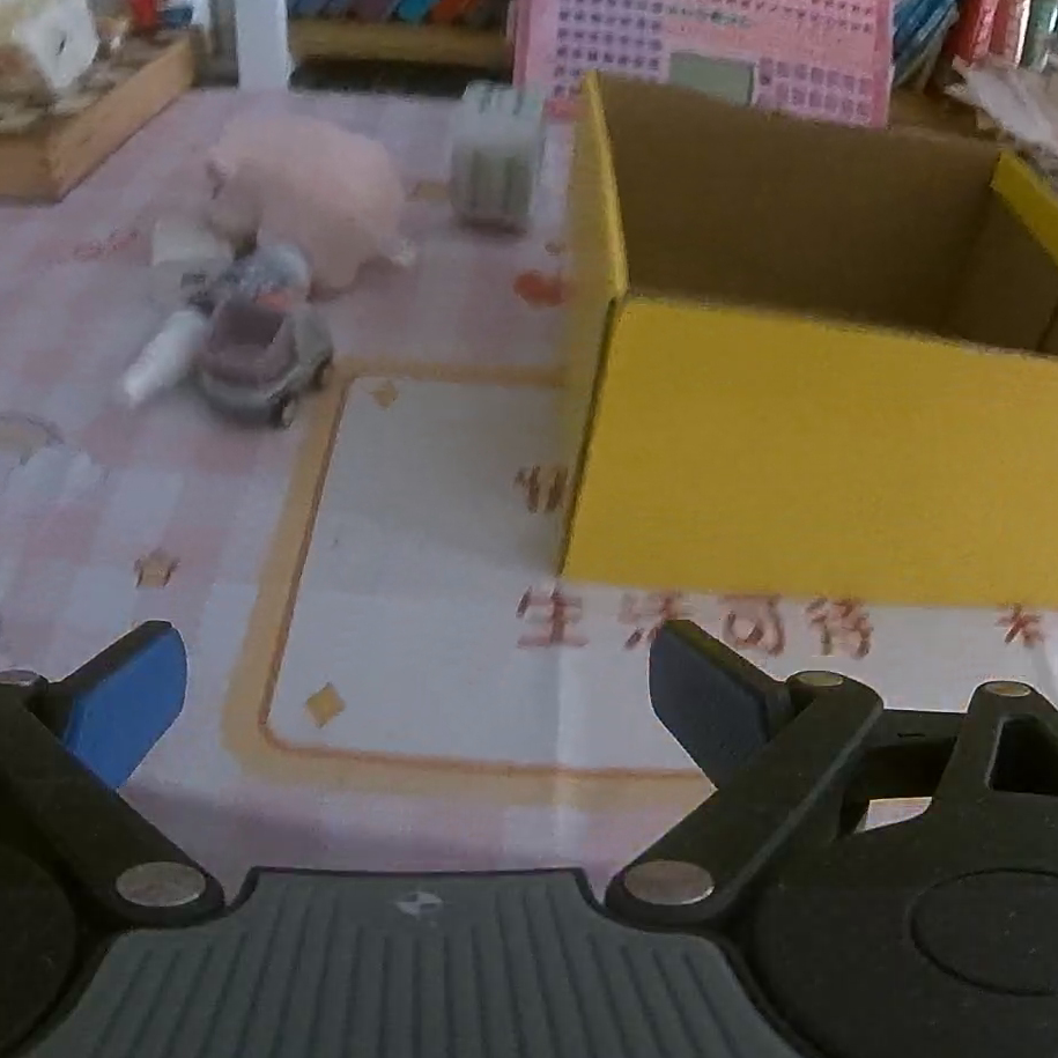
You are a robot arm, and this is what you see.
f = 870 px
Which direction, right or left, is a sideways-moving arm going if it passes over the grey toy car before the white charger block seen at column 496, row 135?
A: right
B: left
A
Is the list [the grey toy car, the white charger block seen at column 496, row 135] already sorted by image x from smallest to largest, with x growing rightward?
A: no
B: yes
B
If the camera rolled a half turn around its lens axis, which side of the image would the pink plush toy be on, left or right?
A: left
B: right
B
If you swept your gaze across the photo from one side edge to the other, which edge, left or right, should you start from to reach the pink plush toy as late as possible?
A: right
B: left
A
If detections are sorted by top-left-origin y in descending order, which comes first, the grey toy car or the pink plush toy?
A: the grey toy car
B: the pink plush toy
A
